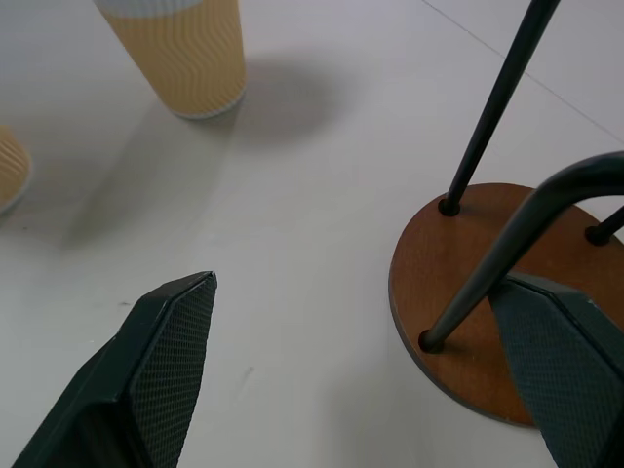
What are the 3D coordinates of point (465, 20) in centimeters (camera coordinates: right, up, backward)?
(11.2, 15.1, -26.8)

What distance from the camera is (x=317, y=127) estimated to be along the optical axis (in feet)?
0.75

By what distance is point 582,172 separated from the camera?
63 millimetres

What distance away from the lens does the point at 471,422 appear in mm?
150

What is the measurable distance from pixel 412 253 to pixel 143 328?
13.8 centimetres

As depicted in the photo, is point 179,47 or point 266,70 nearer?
point 179,47

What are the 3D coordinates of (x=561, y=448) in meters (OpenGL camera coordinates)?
(0.048, -0.040, -0.071)

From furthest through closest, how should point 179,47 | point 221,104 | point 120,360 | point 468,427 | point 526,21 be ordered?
point 221,104
point 179,47
point 468,427
point 526,21
point 120,360

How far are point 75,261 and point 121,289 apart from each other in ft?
0.10

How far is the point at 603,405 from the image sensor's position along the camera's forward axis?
0.06 meters

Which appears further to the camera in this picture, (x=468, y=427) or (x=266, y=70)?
(x=266, y=70)

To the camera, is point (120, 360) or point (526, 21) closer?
point (120, 360)

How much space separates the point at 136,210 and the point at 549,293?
193 mm

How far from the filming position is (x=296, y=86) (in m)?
0.24

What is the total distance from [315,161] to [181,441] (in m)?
0.17

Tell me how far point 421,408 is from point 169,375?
0.12m

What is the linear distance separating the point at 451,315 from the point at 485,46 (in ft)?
0.70

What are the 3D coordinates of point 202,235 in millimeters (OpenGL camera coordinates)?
(-54, -1, -197)

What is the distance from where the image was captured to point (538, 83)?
234 millimetres

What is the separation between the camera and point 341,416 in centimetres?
15.3

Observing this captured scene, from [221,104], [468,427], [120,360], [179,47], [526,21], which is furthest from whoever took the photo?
[221,104]

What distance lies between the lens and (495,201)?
0.632 feet

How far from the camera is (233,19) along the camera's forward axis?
19.2 centimetres
